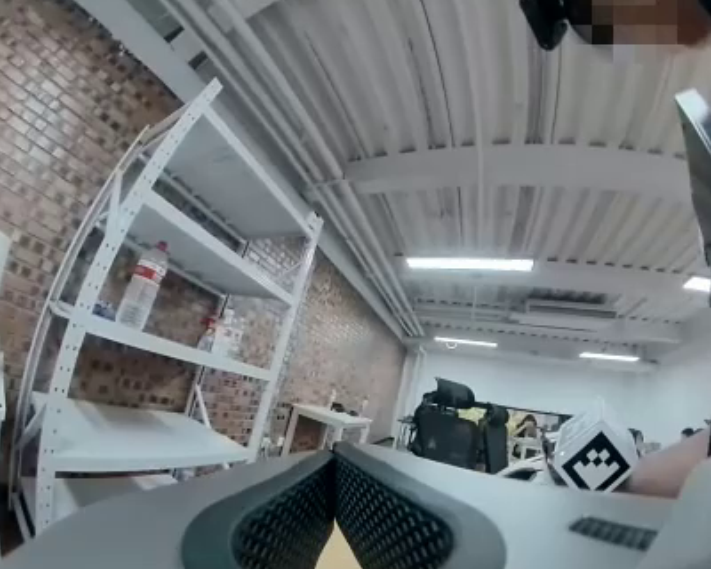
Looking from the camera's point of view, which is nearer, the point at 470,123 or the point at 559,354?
the point at 470,123

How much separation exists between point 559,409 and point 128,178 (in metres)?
5.855

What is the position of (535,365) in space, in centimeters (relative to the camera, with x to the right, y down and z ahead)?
(318.2, 132.6, 412.6)

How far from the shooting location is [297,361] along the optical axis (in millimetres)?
2308

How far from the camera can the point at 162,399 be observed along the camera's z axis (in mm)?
1181

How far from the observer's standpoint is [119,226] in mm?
572

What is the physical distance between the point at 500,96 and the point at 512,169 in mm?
486

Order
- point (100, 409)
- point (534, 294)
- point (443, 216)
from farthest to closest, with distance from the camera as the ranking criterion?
point (534, 294) > point (443, 216) > point (100, 409)

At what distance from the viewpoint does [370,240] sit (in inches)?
104.84

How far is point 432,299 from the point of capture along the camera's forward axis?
174.90 inches

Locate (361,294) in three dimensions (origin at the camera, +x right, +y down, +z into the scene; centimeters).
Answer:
(8.2, 12.3, 343.6)

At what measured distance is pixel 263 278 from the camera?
113.9 cm

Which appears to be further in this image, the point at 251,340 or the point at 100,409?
the point at 251,340

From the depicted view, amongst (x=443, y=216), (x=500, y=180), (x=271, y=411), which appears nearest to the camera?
(x=500, y=180)

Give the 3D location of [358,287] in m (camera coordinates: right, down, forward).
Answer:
(0.035, 0.031, 3.336)

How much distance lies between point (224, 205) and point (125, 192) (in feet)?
1.683

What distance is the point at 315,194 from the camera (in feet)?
6.939

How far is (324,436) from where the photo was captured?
2643 millimetres

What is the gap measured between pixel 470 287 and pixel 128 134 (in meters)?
3.962

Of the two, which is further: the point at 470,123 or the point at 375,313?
the point at 375,313

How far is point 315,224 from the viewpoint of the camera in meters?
1.480

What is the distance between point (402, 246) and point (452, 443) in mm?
2437

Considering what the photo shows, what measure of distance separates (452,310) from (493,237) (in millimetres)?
1814
